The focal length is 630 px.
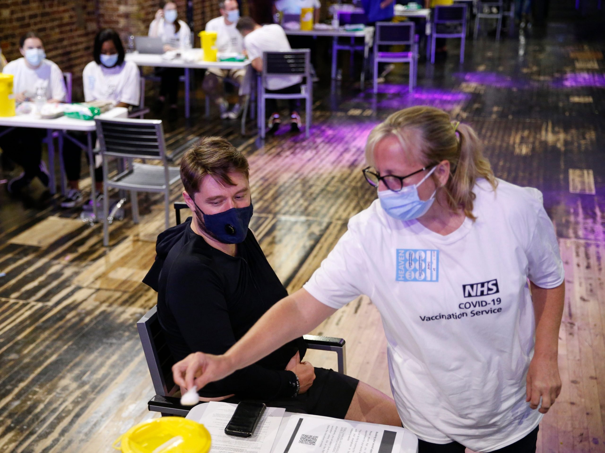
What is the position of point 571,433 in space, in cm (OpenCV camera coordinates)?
(106, 82, 250)

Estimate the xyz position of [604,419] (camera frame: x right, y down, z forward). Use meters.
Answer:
(1.23, 0.79, 2.59)

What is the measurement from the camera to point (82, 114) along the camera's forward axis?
14.6 ft

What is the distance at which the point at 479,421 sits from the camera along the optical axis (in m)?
1.51

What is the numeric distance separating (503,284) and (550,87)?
25.8 feet

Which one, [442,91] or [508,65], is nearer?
[442,91]

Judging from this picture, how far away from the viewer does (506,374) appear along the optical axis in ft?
4.91

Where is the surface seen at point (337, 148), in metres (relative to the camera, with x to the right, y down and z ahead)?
(0.35, -0.77, 6.27)

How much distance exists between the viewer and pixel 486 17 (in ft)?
43.1

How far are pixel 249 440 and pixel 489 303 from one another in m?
0.62

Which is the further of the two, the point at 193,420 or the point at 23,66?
the point at 23,66

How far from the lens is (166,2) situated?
754cm

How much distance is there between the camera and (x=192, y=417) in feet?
5.06

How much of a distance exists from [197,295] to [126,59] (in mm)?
5530

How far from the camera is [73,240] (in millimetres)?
4305

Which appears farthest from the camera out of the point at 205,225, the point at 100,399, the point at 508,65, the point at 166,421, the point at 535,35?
the point at 535,35

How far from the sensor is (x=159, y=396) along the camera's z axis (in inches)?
69.7

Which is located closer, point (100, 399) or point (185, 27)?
point (100, 399)

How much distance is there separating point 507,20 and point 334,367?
13992mm

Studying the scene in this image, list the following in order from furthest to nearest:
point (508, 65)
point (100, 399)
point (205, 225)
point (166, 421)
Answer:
point (508, 65) → point (100, 399) → point (205, 225) → point (166, 421)

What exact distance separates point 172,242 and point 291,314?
567mm

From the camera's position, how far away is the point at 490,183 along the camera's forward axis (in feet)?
4.85

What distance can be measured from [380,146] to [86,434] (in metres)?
1.86
